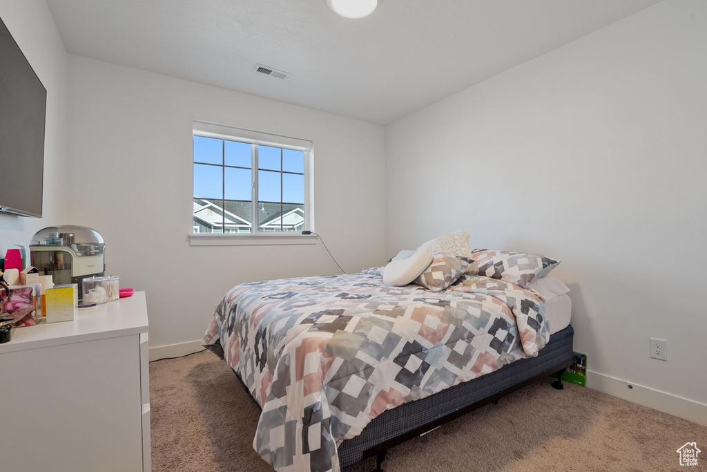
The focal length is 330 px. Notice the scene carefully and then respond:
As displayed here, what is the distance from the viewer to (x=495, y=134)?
2914mm

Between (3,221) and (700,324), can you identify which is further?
(700,324)

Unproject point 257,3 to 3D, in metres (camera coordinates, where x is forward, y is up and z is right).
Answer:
(1.98, 1.40, -0.58)

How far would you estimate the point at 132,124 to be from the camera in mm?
2750

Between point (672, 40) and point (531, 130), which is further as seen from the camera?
point (531, 130)

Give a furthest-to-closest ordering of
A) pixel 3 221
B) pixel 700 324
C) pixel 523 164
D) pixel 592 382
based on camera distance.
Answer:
pixel 523 164 → pixel 592 382 → pixel 700 324 → pixel 3 221

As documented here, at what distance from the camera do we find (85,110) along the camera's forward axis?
2578 millimetres

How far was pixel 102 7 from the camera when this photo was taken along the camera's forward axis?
203cm

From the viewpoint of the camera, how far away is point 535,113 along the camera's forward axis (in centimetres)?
263

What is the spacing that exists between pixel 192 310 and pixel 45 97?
1873 mm

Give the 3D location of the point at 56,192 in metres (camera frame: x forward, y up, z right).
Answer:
(2.24, 0.30, -2.03)

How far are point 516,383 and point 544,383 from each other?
0.65 m

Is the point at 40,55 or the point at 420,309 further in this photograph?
the point at 40,55

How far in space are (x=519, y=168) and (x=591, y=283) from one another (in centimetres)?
103

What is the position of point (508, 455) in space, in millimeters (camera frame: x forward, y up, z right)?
(1519, -1016, 718)

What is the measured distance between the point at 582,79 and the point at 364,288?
84.7 inches

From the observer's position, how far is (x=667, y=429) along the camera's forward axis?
69.6 inches

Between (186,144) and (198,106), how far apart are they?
38 cm

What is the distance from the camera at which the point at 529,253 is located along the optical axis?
2.56m

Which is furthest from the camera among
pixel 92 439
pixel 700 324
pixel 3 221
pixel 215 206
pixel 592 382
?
pixel 215 206

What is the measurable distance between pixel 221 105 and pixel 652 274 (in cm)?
360

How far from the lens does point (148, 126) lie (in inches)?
111

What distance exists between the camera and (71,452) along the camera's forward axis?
3.26 ft
